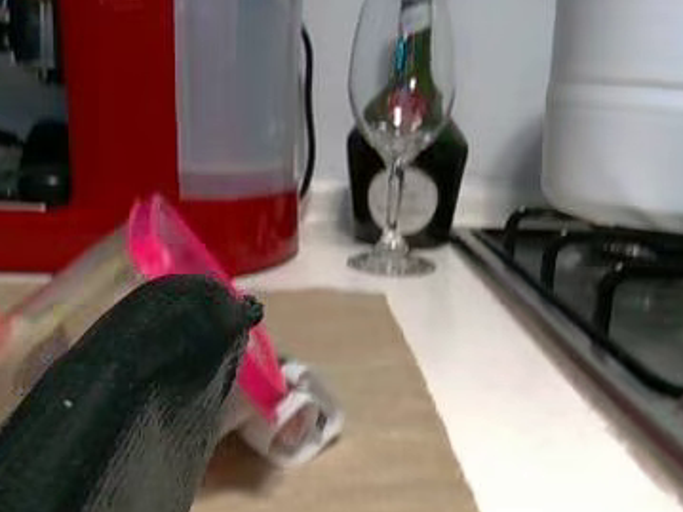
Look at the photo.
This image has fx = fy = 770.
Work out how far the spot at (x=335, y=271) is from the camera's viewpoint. approximately 542 millimeters
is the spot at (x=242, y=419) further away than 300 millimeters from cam nope
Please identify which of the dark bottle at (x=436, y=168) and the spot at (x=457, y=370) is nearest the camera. the spot at (x=457, y=370)
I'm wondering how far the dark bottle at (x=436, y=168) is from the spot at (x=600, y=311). approximately 245 millimeters
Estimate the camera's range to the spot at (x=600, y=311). approximately 389 millimeters
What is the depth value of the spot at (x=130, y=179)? approximately 490 millimeters
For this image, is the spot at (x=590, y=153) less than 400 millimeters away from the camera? nope
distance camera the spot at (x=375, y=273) approximately 538 millimeters
